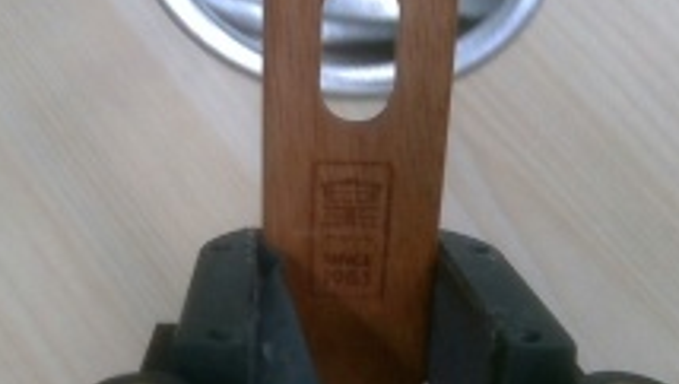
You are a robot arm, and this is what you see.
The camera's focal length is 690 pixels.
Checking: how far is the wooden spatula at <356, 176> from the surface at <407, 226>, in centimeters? about 0.9 centimeters
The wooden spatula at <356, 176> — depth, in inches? about 3.5 inches
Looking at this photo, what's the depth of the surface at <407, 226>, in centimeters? about 9.0 centimeters
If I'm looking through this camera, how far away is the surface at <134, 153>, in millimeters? about 212 millimeters
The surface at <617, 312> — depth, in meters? about 0.215 meters
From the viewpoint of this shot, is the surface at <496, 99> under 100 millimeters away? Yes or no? no
